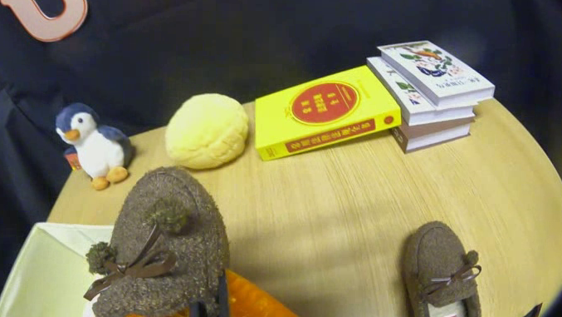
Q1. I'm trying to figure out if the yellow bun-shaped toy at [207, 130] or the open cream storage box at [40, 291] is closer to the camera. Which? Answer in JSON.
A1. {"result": "open cream storage box"}

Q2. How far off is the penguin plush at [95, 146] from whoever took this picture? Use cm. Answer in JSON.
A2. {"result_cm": 50.2}

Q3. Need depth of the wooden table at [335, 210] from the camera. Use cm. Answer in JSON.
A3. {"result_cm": 40.9}

